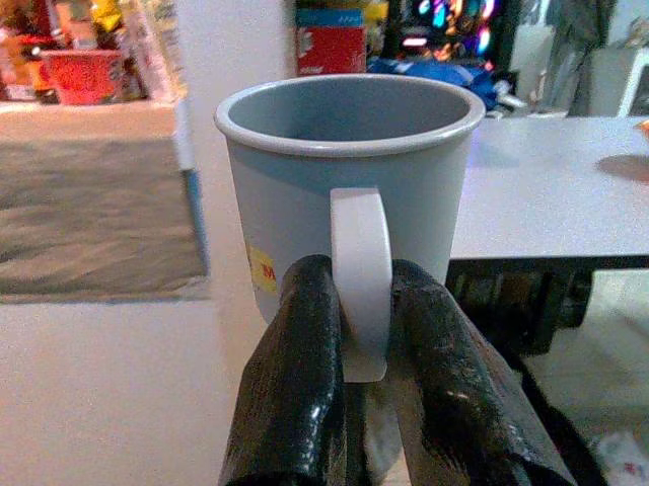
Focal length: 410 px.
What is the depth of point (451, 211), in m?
0.13
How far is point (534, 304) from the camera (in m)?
1.16
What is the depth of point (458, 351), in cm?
6.2
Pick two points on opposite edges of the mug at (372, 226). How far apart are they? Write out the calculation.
Physical size ≈ 7.1 cm
Opposite edges: (236, 194), (450, 245)
Size in pixels = √((450 - 236)² + (245 - 194)²) = 220 px
